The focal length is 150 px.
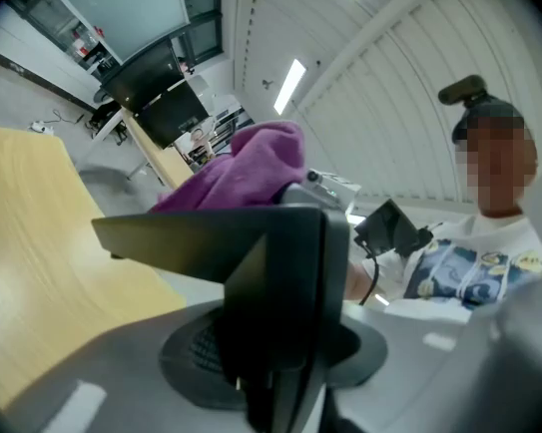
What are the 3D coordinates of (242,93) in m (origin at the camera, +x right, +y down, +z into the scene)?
(-0.733, -3.246, 3.330)

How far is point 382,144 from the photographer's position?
152.9 cm

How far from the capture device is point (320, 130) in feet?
7.634

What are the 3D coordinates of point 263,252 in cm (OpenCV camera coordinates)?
(-0.4, 1.7, 6.7)

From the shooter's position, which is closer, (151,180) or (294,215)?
(294,215)

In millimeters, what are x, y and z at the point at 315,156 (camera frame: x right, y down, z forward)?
(920, -1246, 2945)

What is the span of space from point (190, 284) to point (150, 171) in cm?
215.7

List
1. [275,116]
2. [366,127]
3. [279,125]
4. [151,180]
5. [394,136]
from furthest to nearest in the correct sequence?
[275,116]
[151,180]
[366,127]
[394,136]
[279,125]

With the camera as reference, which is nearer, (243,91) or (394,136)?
(394,136)

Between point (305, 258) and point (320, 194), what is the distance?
166 mm

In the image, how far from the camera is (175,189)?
883 millimetres

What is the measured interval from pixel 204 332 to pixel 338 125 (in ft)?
8.389

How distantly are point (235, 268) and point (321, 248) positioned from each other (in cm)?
4.2

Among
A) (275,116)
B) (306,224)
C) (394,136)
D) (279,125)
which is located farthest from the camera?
(275,116)

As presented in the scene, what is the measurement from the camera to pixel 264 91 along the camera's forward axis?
2.741 meters

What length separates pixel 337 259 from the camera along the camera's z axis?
0.065 meters

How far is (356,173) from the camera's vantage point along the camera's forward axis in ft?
7.456

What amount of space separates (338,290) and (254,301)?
0.041m

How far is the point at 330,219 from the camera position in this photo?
0.067 metres

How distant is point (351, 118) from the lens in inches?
65.76

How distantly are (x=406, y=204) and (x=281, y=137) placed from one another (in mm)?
2277

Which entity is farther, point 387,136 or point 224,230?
point 387,136

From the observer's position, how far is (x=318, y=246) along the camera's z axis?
2.55 inches
